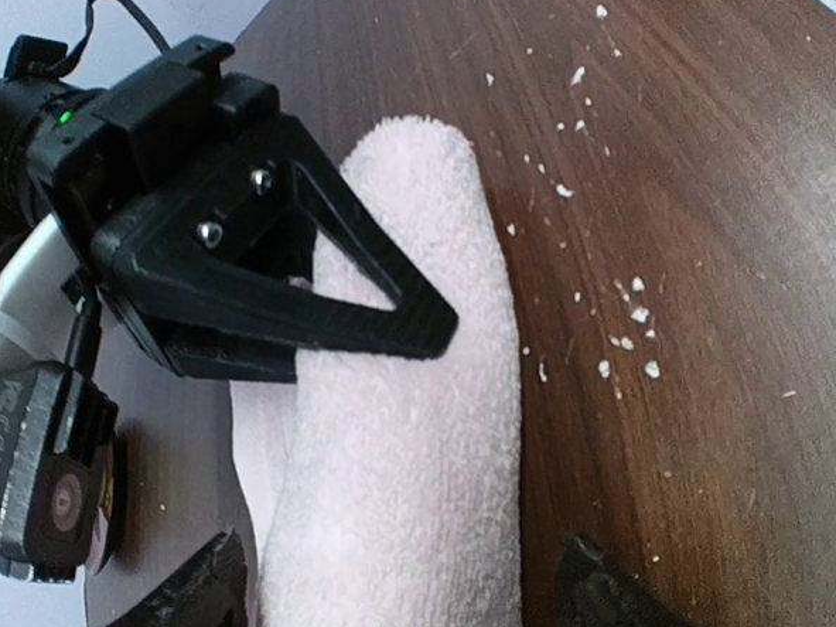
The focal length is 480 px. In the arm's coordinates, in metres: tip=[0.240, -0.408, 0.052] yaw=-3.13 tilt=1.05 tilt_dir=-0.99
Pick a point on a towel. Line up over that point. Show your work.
Towel: pixel (378, 466)
Spot straight below the gripper: (400, 563)
Error right in the picture ≈ 0.002 m
Error up in the picture ≈ 0.021 m
Picture right, in the arm's axes = (cos(yaw), sin(yaw)) = (cos(-3.13), sin(-3.13)) = (-1.000, -0.012)
Picture up, in the arm's axes = (-sin(yaw), cos(yaw)) = (0.012, -1.000)
Move = error right * picture right + error up * picture up = 0.002 * (-1.000, -0.012) + 0.021 * (0.012, -1.000) = (-0.002, -0.021) m
Target = tip + move = (0.240, -0.408) + (-0.002, -0.021) = (0.238, -0.429) m
Length of the move = sqrt((-0.002)^2 + (-0.021)^2) = 0.021 m
Lined up already (within 0.02 m)? 0.021 >= 0.02, so no
